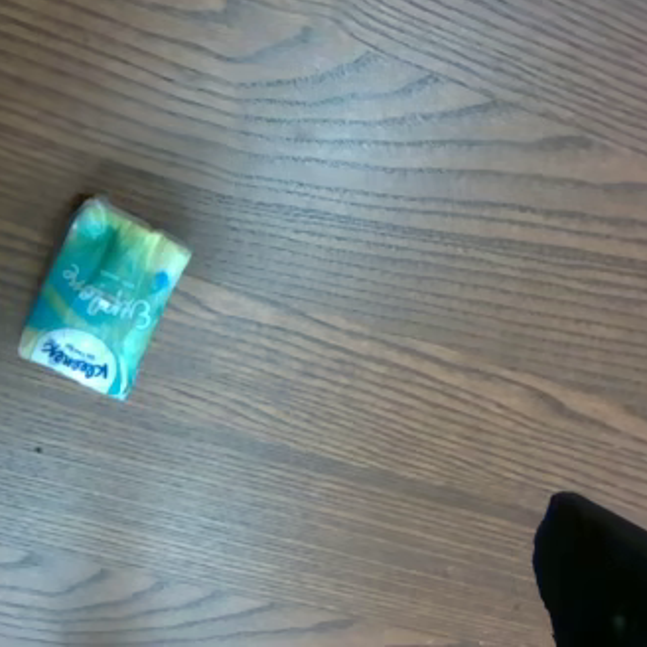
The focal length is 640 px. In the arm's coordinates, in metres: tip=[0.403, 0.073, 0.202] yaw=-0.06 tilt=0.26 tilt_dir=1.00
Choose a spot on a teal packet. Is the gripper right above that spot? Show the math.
Teal packet: at (119, 263)
Where the gripper would land: (173, 276)
Error right in the picture ≈ -0.022 m
Error up in the picture ≈ 0.006 m
Picture right, in the arm's axes = (cos(yaw), sin(yaw)) = (cos(-0.06), sin(-0.06)) = (0.998, -0.060)
Picture up, in the arm's axes = (-sin(yaw), cos(yaw)) = (0.060, 0.998)
Move = error right × picture right + error up × picture up = -0.022 × (0.998, -0.060) + 0.006 × (0.060, 0.998) = (-0.022, 0.007) m
Target = tip + move = (0.403, 0.073) + (-0.022, 0.007) = (0.381, 0.080) m
Length of the move = √((-0.022)² + 0.007²) = 0.023 m
Lined up (within 0.02 m)? 0.023 ≥ 0.02, so no
